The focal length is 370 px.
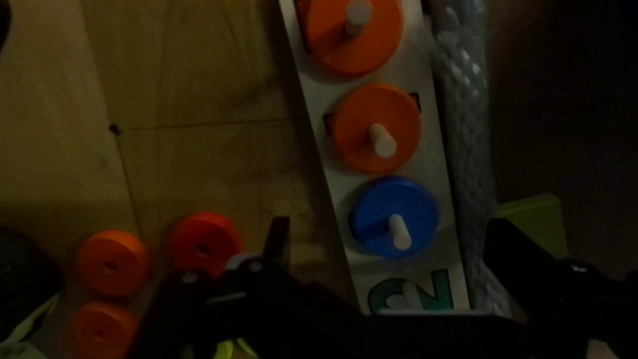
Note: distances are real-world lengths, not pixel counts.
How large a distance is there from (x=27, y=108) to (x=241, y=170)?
0.359 feet

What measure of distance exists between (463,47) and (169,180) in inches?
5.81

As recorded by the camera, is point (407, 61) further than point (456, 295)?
No

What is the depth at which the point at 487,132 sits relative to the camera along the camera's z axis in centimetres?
15.1

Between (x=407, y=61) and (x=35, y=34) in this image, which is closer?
(x=407, y=61)

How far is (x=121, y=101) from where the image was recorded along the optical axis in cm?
17.5

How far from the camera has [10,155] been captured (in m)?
0.188

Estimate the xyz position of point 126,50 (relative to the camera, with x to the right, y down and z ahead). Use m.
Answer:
(-0.089, -0.060, 0.168)

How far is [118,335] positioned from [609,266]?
26.6 centimetres

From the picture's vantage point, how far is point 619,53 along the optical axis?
0.153 meters

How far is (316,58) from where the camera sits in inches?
5.58

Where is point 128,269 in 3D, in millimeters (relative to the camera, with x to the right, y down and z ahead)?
(-102, 47, 194)

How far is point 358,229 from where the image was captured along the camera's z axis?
0.161 meters

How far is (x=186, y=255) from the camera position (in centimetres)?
18.9

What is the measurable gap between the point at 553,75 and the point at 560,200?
0.059m

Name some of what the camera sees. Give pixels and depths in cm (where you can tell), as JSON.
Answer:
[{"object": "grey rope", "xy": [460, 129]}, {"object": "blue disc", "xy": [374, 211], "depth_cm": 15.8}, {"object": "wooden board", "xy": [317, 96], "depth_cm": 15.4}]

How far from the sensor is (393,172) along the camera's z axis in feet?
0.525

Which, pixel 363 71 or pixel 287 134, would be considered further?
pixel 287 134
